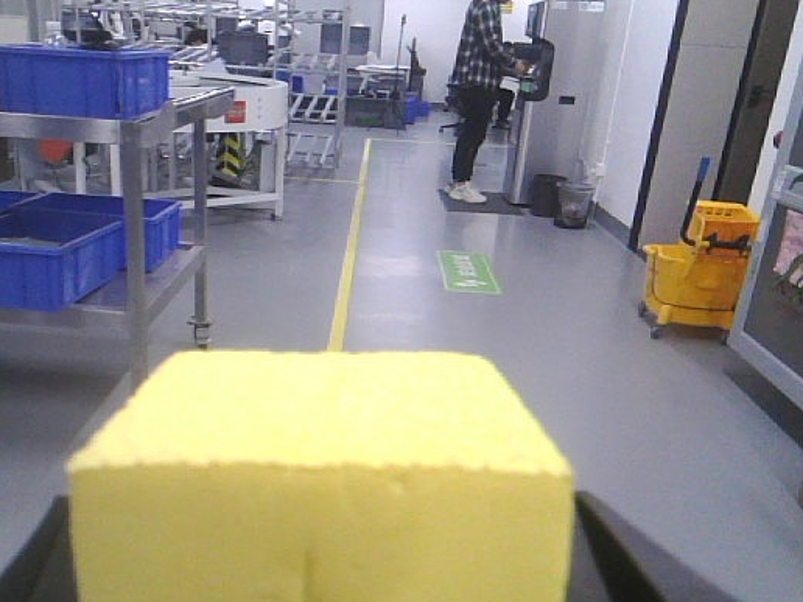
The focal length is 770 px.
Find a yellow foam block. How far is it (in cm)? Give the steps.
Location: (324, 540)
Edge pixels: (73, 543), (568, 543)
Span in pixels = 568 - 73 = 495 px
Actual span ~ 4.8 cm
Distance from the camera = focal length * actual span / span in pixels = 770 * 4.8 / 495 = 7.5 cm
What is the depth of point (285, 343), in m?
2.84
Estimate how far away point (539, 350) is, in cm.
289.0
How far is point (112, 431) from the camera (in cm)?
7.9
